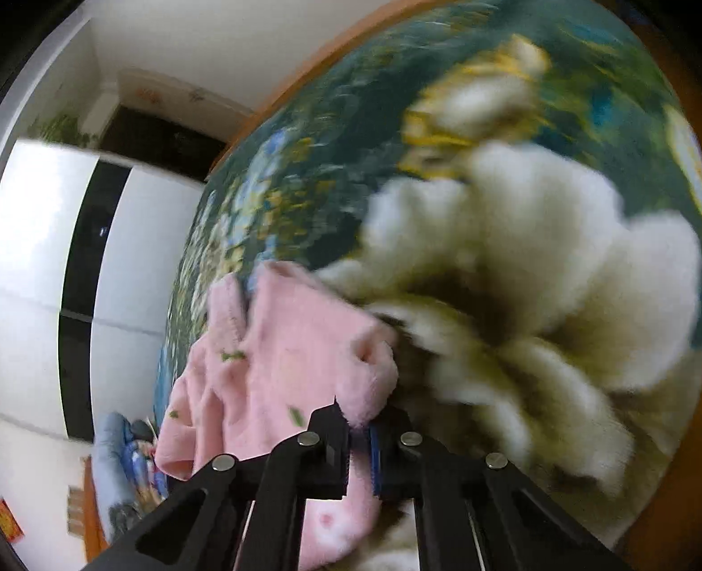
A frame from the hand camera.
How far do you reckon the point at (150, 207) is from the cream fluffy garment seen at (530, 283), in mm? 1946 mm
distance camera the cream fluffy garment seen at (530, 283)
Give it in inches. 3.4 in
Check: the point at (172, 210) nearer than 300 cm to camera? yes
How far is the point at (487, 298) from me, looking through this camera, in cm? 9.9 cm
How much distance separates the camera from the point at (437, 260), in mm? 121 mm
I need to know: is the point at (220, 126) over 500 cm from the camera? no
